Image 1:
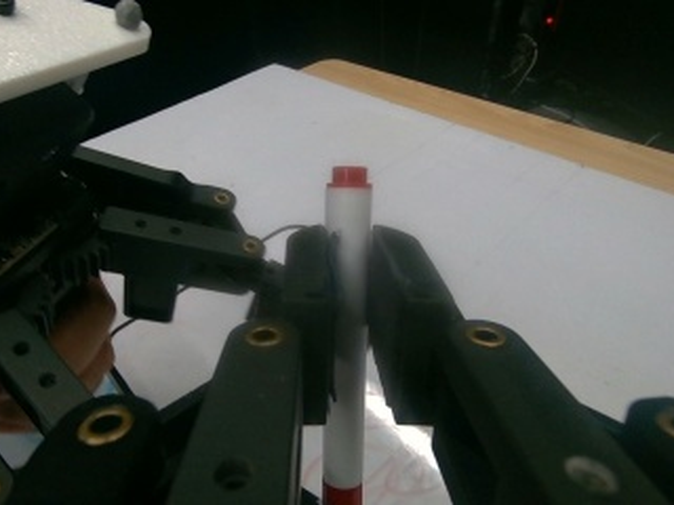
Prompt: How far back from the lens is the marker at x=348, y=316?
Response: Roughly 9.8 centimeters.

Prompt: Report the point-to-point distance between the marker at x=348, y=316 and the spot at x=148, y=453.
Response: Roughly 5.2 centimeters.

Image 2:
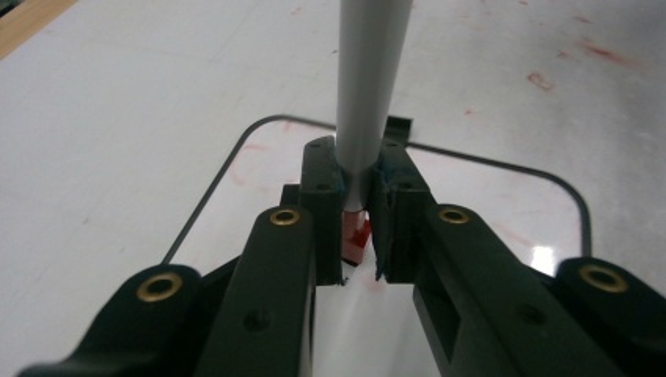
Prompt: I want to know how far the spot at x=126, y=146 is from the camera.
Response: Roughly 18.7 centimeters.

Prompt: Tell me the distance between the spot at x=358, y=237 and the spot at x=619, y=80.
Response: Roughly 17.8 centimeters.

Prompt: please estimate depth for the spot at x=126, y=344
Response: Roughly 4.8 centimeters.

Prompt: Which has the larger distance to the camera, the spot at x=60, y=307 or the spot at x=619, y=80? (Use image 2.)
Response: The spot at x=619, y=80.

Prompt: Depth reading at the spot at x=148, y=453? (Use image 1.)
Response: Roughly 5.3 centimeters.

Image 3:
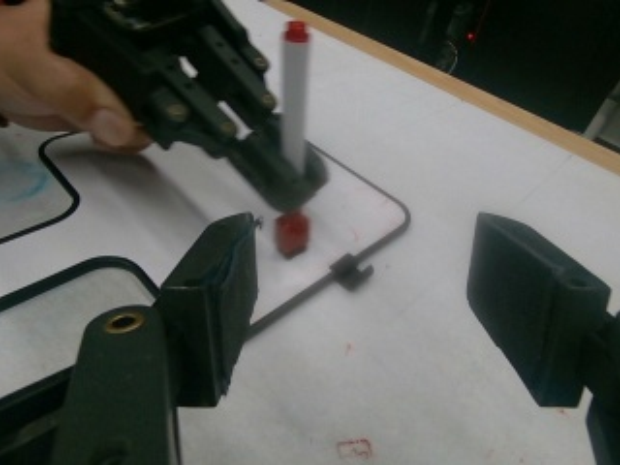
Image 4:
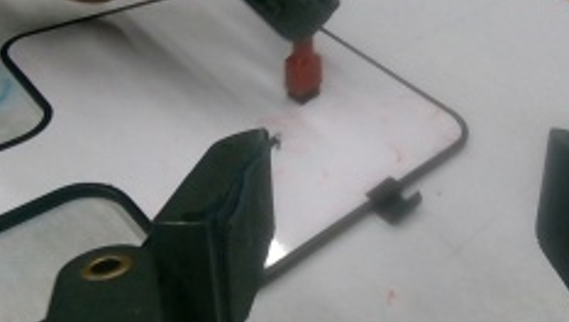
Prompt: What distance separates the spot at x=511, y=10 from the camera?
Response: Roughly 37.5 centimeters.

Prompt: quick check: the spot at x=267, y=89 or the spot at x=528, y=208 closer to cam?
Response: The spot at x=528, y=208.

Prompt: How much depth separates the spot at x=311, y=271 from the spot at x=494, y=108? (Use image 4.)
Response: Roughly 8.2 centimeters.

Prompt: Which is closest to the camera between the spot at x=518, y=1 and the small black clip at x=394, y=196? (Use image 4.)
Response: The small black clip at x=394, y=196.

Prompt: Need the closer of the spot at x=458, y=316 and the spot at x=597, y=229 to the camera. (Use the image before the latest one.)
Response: The spot at x=458, y=316.

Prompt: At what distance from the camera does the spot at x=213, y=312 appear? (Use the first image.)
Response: Roughly 27.6 centimeters.

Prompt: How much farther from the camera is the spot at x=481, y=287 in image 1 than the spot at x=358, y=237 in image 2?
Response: 17.5 centimeters.

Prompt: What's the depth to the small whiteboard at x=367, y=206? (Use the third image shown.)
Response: Roughly 27.7 centimeters.

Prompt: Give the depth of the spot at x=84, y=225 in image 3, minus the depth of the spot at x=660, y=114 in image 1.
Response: -127.8 centimeters.

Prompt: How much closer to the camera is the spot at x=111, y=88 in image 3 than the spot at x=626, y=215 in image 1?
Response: 14.9 centimeters.

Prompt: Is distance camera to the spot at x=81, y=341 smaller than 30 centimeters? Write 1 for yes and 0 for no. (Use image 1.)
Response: 1

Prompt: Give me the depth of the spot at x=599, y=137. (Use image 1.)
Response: Roughly 44.6 centimeters.

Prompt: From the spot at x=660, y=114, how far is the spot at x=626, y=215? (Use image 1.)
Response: Roughly 149.9 centimeters.

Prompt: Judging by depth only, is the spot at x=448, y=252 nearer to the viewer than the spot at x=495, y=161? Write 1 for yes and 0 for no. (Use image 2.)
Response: 1

